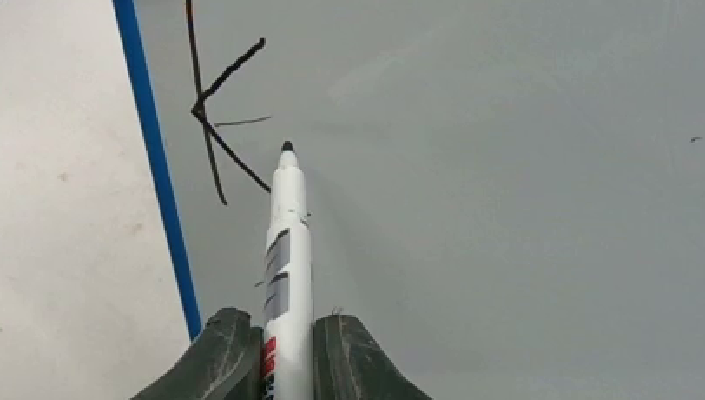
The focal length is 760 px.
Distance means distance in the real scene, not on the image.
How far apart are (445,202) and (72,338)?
0.991 feet

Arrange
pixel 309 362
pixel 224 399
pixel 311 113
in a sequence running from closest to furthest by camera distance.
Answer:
pixel 224 399, pixel 309 362, pixel 311 113

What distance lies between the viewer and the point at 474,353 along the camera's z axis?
0.230m

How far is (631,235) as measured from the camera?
192 mm

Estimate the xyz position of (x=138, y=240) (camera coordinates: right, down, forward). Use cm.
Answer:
(-13.6, 2.6, 46.6)

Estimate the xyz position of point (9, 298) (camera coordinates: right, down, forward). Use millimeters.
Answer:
(-213, 61, 450)

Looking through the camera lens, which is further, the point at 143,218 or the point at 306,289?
the point at 143,218

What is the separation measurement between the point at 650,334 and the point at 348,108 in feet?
0.332

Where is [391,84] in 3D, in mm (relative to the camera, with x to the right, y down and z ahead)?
(9, -28, 190)

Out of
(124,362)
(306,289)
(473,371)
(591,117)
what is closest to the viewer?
(306,289)

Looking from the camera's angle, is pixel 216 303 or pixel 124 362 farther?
pixel 124 362

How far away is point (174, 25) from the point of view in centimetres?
19.9

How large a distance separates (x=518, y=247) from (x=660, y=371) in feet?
0.176

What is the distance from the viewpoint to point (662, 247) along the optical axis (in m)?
0.191

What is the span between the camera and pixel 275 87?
0.659 feet

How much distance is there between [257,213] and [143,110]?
4.5 centimetres

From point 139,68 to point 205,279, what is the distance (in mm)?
75

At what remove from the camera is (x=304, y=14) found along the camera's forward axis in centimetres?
18.7

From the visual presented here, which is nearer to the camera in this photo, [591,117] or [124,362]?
[591,117]

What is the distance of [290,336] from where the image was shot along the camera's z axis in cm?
13.2

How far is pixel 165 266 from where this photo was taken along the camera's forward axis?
0.451 m

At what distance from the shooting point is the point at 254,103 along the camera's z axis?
205 mm

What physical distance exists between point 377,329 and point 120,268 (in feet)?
0.866
